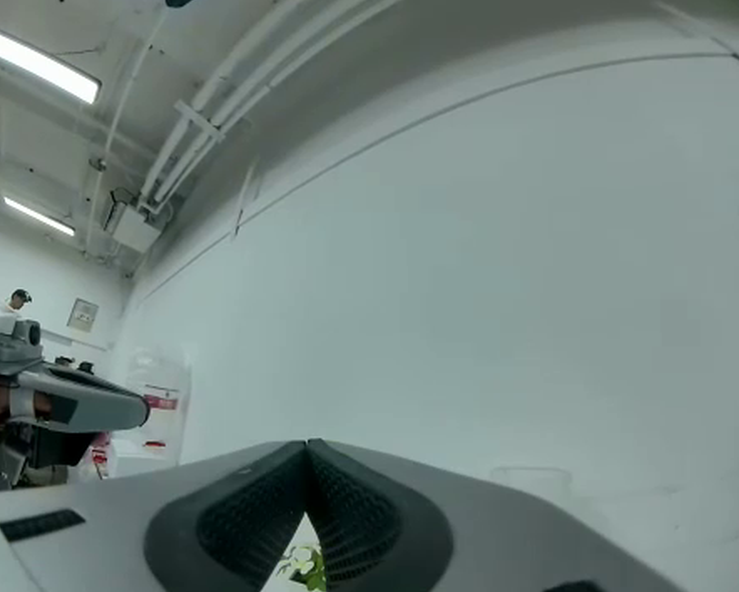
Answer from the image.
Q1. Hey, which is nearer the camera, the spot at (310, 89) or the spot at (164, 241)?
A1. The spot at (310, 89).

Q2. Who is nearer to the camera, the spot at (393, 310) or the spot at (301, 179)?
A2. The spot at (393, 310).

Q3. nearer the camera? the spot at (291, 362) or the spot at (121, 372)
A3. The spot at (291, 362).

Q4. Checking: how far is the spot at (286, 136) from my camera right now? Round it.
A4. 1.6 m.

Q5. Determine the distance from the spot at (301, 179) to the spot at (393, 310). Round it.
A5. 0.9 m.

